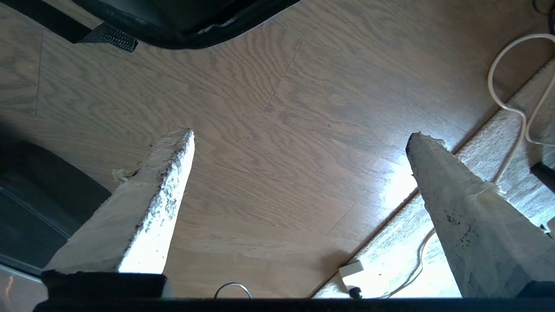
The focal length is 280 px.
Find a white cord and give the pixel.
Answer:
(504,107)

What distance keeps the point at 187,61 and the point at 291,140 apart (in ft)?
0.714

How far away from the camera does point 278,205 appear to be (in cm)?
61.0

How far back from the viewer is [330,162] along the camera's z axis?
0.561m

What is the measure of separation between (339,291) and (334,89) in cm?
72.0

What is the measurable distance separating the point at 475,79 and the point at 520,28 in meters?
0.097

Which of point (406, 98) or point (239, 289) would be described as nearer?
point (406, 98)

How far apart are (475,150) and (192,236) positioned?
2.192 feet

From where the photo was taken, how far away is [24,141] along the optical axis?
403 mm

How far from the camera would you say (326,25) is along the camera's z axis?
0.397 metres

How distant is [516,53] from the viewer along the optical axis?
1.625ft

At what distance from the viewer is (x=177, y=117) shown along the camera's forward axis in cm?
43.0

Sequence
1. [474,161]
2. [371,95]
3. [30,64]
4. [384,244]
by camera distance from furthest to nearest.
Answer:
[384,244]
[474,161]
[371,95]
[30,64]

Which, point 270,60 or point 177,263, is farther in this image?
point 177,263

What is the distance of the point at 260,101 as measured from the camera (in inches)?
17.58

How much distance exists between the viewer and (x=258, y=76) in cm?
42.1

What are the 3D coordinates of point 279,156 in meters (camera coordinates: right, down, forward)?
(0.000, -0.004, 0.522)

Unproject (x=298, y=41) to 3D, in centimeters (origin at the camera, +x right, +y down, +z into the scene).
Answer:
(2.8, -16.9, 40.2)
